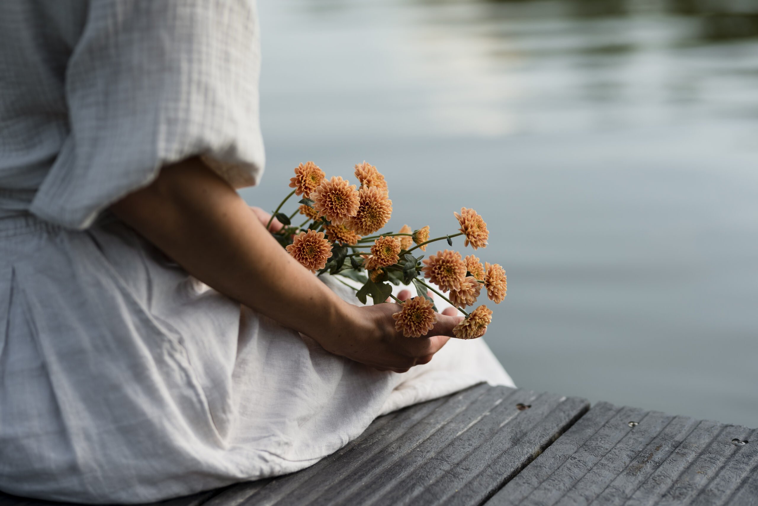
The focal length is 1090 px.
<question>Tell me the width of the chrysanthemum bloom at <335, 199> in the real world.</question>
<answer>0.046 m</answer>
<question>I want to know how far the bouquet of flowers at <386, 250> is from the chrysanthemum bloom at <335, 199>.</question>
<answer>0.073 m</answer>
